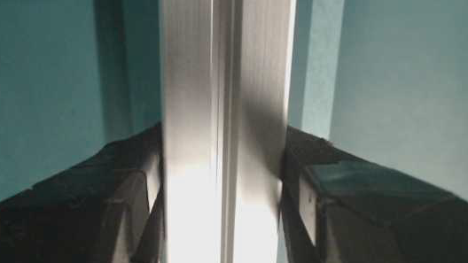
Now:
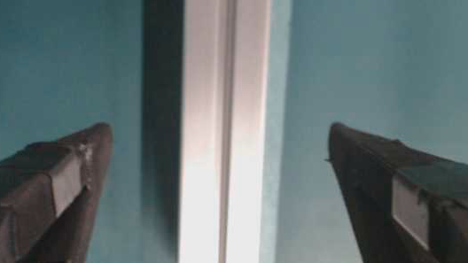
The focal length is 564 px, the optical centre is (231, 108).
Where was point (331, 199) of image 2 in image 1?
[384, 158]
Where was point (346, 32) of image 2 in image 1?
out of view
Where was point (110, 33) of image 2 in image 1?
out of view
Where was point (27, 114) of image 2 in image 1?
[36, 73]
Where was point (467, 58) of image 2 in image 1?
out of view
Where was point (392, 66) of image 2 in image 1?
out of view
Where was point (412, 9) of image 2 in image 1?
out of view
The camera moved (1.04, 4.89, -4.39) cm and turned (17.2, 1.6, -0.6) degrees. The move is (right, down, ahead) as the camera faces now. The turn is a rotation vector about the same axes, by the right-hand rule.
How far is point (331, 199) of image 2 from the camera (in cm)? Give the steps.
Match in image 1: (384, 158)
Lens distortion: small
With the camera's turn undone = (384, 158) rotated by (-17.2, -1.6, 0.6) degrees = (377, 340)
Disparity in y = 340 − 199 = 141 px
Pixels from centre = 340 − 108 = 232 px
Depth = (focal length × move down − pixels from centre × move ahead) / disparity = (564 × 4.89 − 232 × (-4.39)) / 141 = (2757.96 − (-1018.48)) / 141 = 3776.44 / 141 = 26.8 cm
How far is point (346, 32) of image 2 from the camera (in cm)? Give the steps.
Match in image 1: out of view, so can't triangulate
Estimated depth ≈ 25.8 cm
